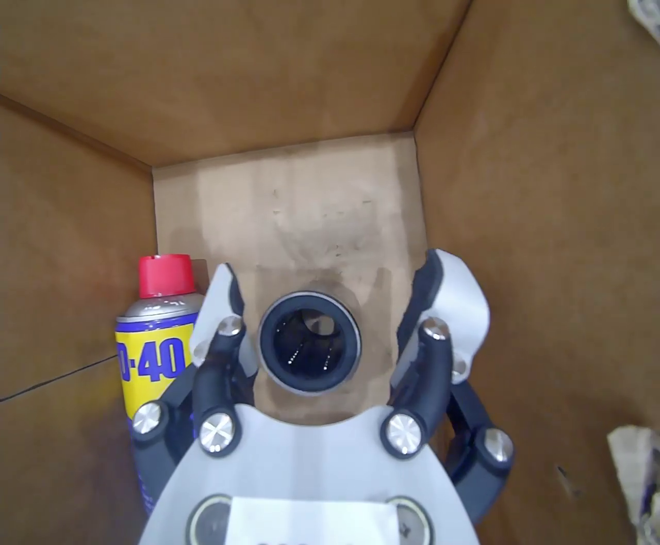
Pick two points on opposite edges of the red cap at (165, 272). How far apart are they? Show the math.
Real size ≈ 2.6 cm
Edge pixels: (163, 255), (168, 295)
Size in pixels = sqrt((168 - 163)^2 + (295 - 255)^2) = 40 px
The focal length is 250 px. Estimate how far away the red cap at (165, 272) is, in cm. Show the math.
Distance from the camera = focal length * real size / size in pixels = 250 * 2.6 / 40 = 16.2 cm
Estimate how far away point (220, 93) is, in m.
0.131
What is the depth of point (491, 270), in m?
0.103
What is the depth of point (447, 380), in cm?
6.6
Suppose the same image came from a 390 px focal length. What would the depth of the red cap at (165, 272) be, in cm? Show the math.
Distance from the camera = focal length * real size / size in pixels = 390 * 2.6 / 40 = 25.4 cm
